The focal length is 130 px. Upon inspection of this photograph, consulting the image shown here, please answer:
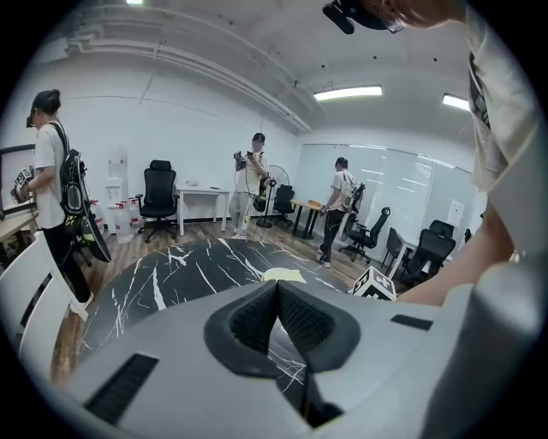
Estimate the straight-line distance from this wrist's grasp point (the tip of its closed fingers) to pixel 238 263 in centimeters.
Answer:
39.4

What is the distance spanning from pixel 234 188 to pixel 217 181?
15.65 inches

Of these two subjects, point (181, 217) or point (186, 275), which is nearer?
point (186, 275)

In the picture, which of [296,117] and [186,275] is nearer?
[186,275]

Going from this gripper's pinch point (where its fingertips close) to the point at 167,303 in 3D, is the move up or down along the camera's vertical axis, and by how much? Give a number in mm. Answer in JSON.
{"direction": "down", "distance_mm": 154}

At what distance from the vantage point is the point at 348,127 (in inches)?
94.92

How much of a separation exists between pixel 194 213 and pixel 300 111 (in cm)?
364.7

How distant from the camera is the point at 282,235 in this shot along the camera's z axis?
2660 mm

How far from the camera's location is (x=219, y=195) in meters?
2.46

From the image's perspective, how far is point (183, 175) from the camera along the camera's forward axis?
190.6 cm

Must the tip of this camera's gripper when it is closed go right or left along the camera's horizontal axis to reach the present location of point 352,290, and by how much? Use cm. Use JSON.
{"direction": "right", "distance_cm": 16.2}

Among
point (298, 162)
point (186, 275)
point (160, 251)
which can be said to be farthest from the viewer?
point (298, 162)

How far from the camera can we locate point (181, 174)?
187.1cm

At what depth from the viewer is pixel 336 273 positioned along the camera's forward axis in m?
1.69

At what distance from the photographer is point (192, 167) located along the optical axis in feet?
6.42

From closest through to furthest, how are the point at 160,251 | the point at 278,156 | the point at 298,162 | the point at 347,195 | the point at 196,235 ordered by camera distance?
the point at 160,251 < the point at 347,195 < the point at 196,235 < the point at 278,156 < the point at 298,162

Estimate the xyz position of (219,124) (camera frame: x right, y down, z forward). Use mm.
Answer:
(-1013, -1765, 1985)

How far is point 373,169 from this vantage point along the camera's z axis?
2.21m

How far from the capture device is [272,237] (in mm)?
2474

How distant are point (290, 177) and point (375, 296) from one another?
12.104 feet

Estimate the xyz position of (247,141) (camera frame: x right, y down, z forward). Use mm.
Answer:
(-556, -1644, 2470)

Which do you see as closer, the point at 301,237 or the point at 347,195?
the point at 347,195

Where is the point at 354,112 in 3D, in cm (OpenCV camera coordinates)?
(190.0, -251.7, 222.9)

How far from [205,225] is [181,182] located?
913 mm

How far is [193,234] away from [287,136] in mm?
3170

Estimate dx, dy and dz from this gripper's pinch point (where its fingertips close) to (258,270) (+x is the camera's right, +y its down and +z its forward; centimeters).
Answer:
(-6.6, 13.2, 34.0)

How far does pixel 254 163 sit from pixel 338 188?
1.19 metres
